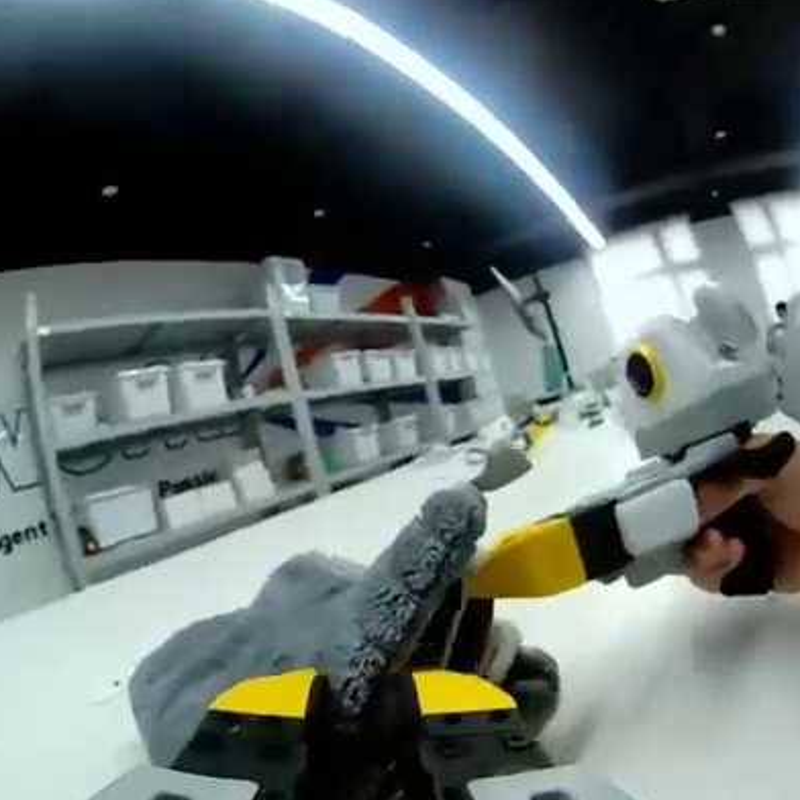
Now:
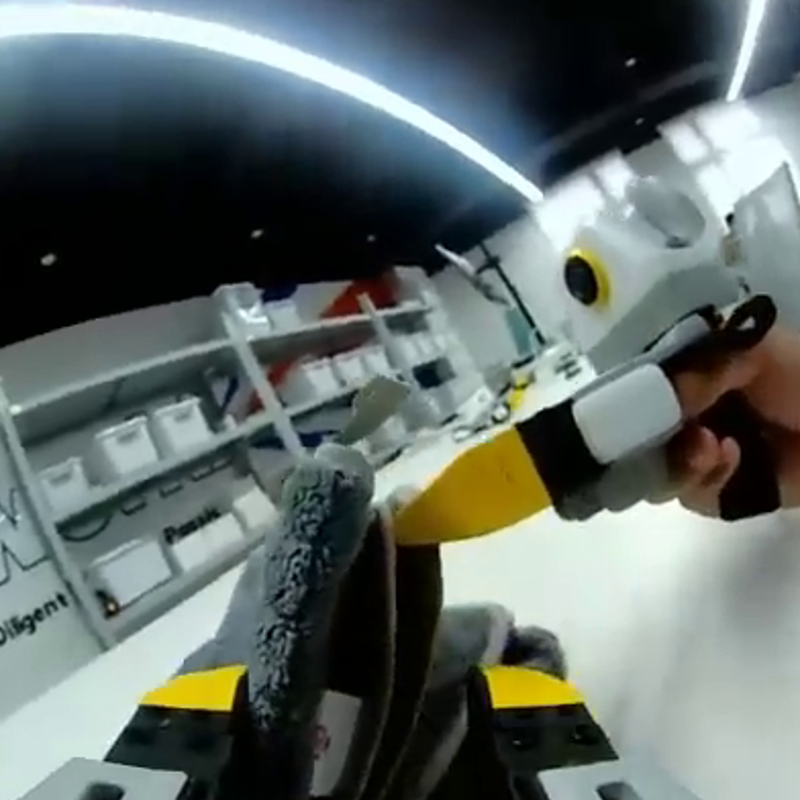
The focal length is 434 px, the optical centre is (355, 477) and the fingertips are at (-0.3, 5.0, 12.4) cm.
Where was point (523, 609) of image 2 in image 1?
[529, 631]
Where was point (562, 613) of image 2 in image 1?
[558, 638]
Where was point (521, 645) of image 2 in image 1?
[525, 665]
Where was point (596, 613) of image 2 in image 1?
[584, 641]
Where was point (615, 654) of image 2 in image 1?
[591, 679]
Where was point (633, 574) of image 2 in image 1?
[627, 616]
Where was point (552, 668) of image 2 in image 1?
[550, 691]
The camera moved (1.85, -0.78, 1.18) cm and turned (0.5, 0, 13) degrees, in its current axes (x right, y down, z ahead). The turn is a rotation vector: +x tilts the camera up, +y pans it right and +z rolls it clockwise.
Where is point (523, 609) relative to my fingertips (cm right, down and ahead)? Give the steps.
In image 1: (529, 631)
Lens distortion: too large to triangulate
Estimated depth ≈ 23.8 cm
Right of the camera ≈ 10.1 cm
Down from the camera ≈ 7.9 cm
Offset = (right, down, depth) - fingertips = (10.1, 7.9, 23.8) - (-0.3, 5.0, 12.4) = (10.4, 2.9, 11.4) cm
Is that point where the fingertips would close? no
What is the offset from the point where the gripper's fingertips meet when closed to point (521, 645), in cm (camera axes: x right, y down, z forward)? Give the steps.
In image 1: (525, 665)
Lens distortion: too large to triangulate
Estimated depth ≈ 16.8 cm
Right of the camera ≈ 7.2 cm
Down from the camera ≈ 7.3 cm
Offset = (right, down, depth) - fingertips = (7.2, 7.3, 16.8) - (-0.3, 5.0, 12.4) = (7.5, 2.3, 4.4) cm
Is that point where the fingertips would close? no
